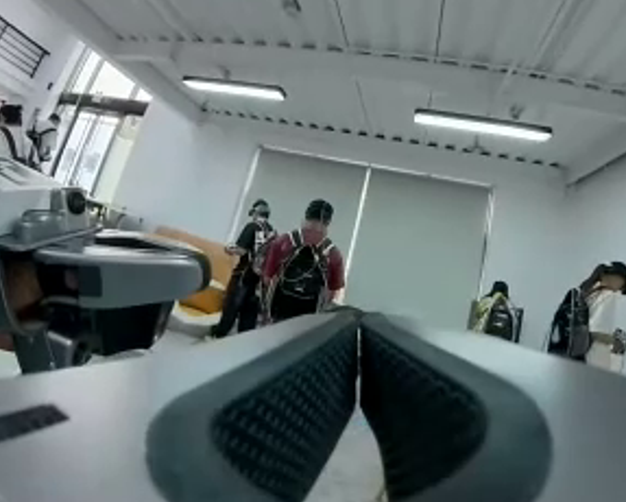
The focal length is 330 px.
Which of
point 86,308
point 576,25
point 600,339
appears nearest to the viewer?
point 86,308

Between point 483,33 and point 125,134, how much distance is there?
6345 mm

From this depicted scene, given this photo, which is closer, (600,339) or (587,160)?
(600,339)

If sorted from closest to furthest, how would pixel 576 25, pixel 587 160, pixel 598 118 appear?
pixel 576 25
pixel 598 118
pixel 587 160

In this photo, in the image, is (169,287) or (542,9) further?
(542,9)

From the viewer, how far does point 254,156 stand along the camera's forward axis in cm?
473.8

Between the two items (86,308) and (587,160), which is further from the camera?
(587,160)

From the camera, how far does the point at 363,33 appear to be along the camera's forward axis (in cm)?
204.7

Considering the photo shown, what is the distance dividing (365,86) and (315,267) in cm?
197.5

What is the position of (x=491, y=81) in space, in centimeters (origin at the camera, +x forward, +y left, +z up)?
(202.4, -134.6, 123.3)

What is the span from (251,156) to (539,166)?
13.296ft

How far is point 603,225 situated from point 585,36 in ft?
7.528

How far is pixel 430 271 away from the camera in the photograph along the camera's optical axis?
13.577 ft

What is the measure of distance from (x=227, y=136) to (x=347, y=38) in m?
3.121

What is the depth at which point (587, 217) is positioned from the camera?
3.082 metres

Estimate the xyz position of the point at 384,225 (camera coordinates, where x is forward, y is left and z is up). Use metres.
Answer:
(4.340, -0.951, 0.315)

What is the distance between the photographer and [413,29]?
6.035 ft

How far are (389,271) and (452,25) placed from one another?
124.05 inches

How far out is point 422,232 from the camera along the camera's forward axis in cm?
418.5

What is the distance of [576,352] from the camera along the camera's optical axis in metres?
1.707

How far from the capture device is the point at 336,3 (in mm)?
1777

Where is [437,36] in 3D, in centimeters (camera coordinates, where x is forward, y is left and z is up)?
(182.5, -83.6, 145.1)

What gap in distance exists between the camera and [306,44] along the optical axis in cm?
237.6
